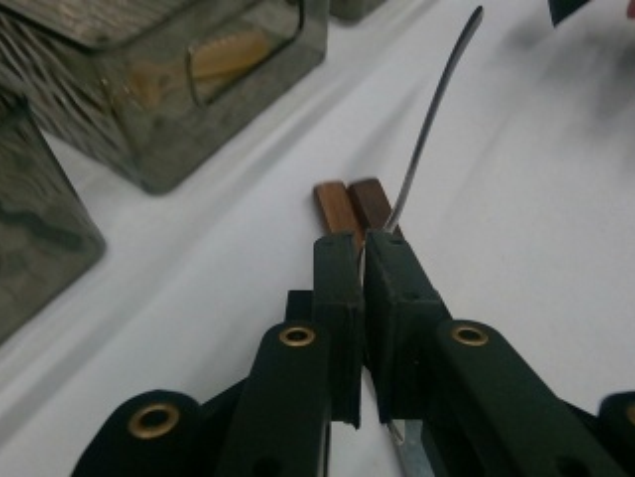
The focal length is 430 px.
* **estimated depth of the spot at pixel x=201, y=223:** 0.200 metres.
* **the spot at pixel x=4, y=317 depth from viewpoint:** 0.158 metres.
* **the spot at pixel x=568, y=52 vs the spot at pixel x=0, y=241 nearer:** The spot at pixel x=0, y=241.
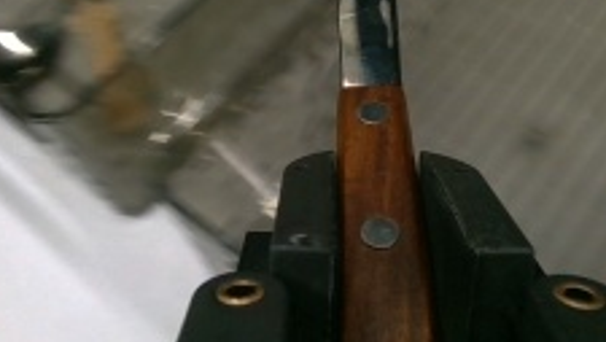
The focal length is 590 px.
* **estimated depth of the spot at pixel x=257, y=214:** 0.243 metres.
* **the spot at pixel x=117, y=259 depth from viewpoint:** 0.244 metres.
